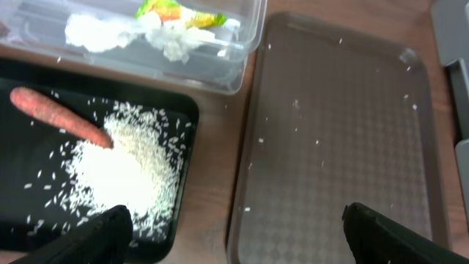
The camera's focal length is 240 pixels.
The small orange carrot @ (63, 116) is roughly 1.0 in across.
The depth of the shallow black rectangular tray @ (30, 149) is 10.7 in.
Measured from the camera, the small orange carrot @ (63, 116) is 10.6 in away.
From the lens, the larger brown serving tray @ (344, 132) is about 14.1 in away.
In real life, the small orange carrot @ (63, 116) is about 4.9 in long.
